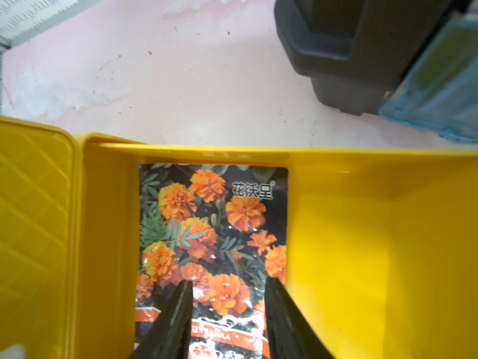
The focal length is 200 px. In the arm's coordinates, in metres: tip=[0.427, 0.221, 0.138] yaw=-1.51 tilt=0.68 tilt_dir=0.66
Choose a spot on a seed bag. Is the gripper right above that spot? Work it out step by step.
Seed bag: pixel (210, 223)
Going straight down, the gripper lands at: (259, 257)
Offset right in the picture ≈ -0.035 m
Offset up in the picture ≈ 0.021 m
Picture right, in the arm's axes = (cos(yaw), sin(yaw)) = (cos(-1.51), sin(-1.51)) = (0.061, -0.998)
Picture up, in the arm's axes = (-sin(yaw), cos(yaw)) = (0.998, 0.061)
Move = offset right × picture right + offset up × picture up = -0.035 × (0.061, -0.998) + 0.021 × (0.998, 0.061) = (0.019, 0.036) m
Target = tip + move = (0.427, 0.221) + (0.019, 0.036) = (0.446, 0.257) m
Distance to move = √(0.019² + 0.036²) = 0.041 m
Lined up (within 0.02 m)? 0.041 ≥ 0.02, so no
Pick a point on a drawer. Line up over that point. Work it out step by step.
Drawer: pixel (347, 247)
Going straight down, the gripper lands at: (259, 257)
Offset right in the picture ≈ 0.057 m
Offset up in the picture ≈ 0.006 m
Picture right, in the arm's axes = (cos(yaw), sin(yaw)) = (cos(-1.51), sin(-1.51)) = (0.061, -0.998)
Picture up, in the arm's axes = (-sin(yaw), cos(yaw)) = (0.998, 0.061)
Move = offset right × picture right + offset up × picture up = 0.057 × (0.061, -0.998) + 0.006 × (0.998, 0.061) = (0.009, -0.057) m
Target = tip + move = (0.427, 0.221) + (0.009, -0.057) = (0.436, 0.164) m
Distance to move = √(0.009² + (-0.057)²) = 0.058 m
Lined up to begin with (within 0.02 m)? 0.058 ≥ 0.02, so no
